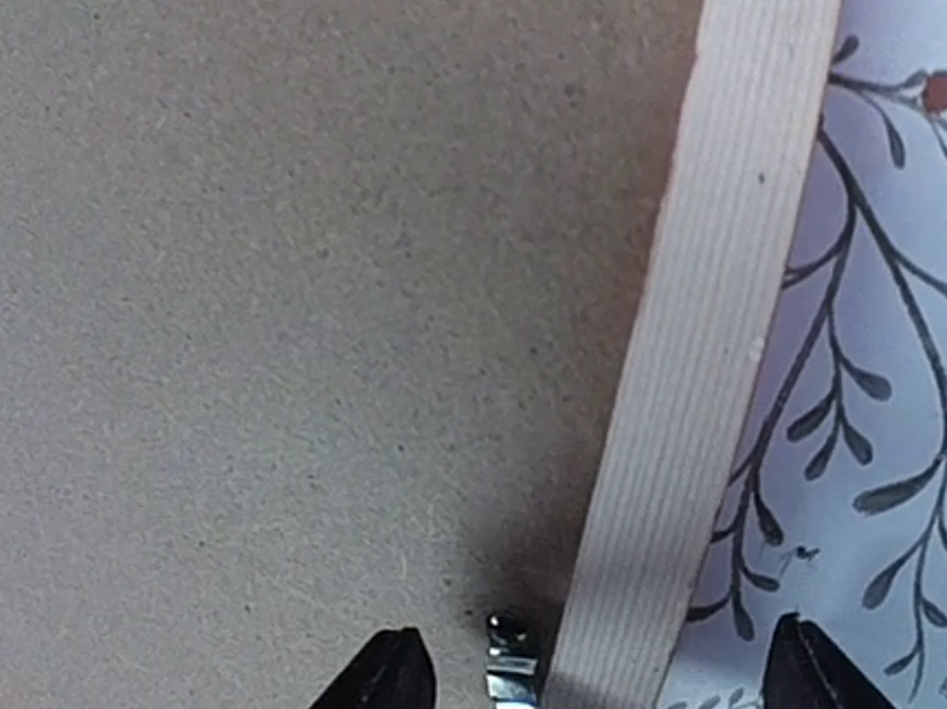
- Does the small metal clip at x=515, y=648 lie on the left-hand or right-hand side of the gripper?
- That's left.
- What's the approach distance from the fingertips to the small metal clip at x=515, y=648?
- Roughly 1.6 centimeters.
